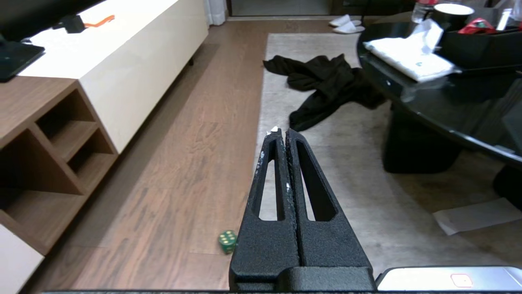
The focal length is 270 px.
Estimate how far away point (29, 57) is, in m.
0.771
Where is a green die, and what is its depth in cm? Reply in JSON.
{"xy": [227, 241], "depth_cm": 74.4}
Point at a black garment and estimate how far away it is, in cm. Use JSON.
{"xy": [326, 81], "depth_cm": 126.8}
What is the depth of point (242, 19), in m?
2.227
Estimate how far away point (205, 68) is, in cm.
160.9
